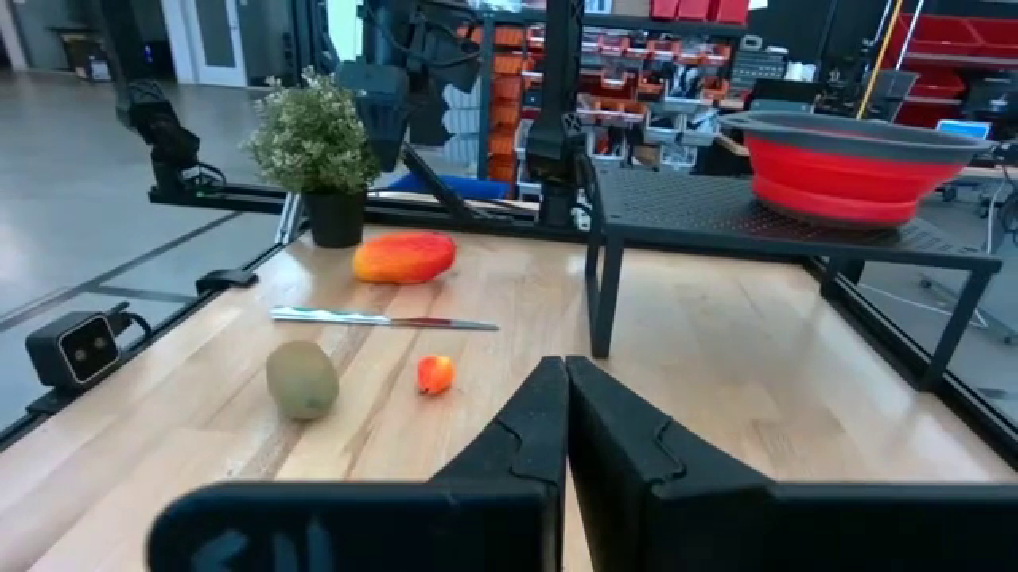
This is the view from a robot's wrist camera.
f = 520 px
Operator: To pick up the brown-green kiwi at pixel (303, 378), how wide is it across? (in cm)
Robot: 4.6 cm
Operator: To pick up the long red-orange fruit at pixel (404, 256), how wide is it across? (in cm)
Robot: 5.9 cm
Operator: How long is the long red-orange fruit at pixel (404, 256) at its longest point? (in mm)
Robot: 115 mm
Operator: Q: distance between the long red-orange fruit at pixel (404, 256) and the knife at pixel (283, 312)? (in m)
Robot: 0.142 m
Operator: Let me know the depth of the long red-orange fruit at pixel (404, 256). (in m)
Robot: 0.586 m
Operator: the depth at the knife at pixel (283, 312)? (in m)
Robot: 0.517 m
